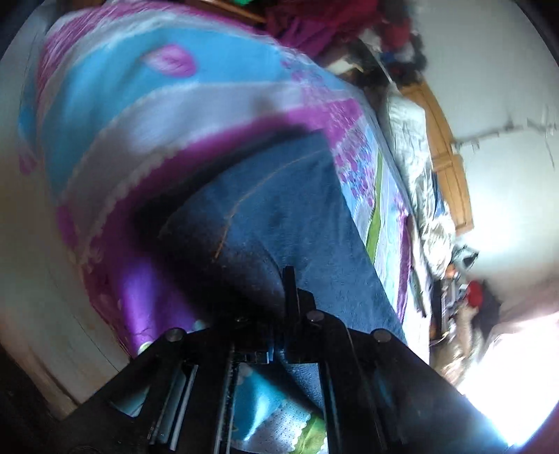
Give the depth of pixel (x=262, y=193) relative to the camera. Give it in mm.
137
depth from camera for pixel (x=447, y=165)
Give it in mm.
1317
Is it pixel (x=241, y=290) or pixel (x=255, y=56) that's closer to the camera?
pixel (x=241, y=290)
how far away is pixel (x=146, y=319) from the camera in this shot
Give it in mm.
78
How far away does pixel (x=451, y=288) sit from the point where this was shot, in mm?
1447
